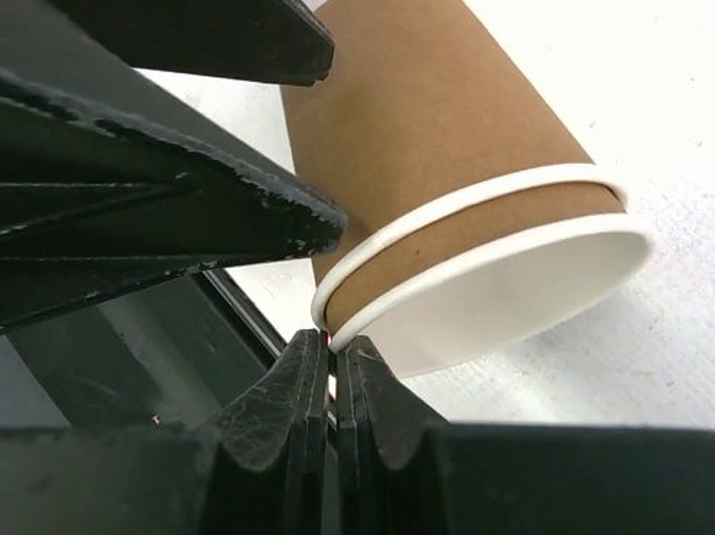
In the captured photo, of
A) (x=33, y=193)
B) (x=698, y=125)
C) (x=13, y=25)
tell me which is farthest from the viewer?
(x=698, y=125)

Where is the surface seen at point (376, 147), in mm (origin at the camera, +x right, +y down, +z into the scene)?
(4, -28, 130)

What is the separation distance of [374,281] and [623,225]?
2.05 inches

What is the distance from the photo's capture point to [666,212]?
22.9 centimetres

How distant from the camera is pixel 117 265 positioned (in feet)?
0.326

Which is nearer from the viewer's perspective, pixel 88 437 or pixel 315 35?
pixel 88 437

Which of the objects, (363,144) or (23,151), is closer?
(23,151)

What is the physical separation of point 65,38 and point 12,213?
28 mm

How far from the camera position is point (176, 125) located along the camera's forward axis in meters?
0.076

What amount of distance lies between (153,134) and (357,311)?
0.064m

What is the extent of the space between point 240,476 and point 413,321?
0.451 feet

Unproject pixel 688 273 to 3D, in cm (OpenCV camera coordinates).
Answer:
(13.2, 0.2, 22.9)

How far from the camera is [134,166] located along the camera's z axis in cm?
7.9

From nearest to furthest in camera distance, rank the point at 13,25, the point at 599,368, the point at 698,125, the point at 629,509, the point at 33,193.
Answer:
the point at 629,509
the point at 13,25
the point at 33,193
the point at 698,125
the point at 599,368

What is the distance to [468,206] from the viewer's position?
11.5 cm

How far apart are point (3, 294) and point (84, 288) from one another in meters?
0.013

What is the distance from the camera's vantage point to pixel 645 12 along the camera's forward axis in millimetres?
223

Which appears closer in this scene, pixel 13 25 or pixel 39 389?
pixel 13 25

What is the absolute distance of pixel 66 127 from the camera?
0.070 meters

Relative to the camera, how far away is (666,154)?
0.227m

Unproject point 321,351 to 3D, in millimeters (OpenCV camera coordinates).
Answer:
(-8, 18, 125)

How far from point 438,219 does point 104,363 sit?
28.1 centimetres

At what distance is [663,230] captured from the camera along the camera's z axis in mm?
230
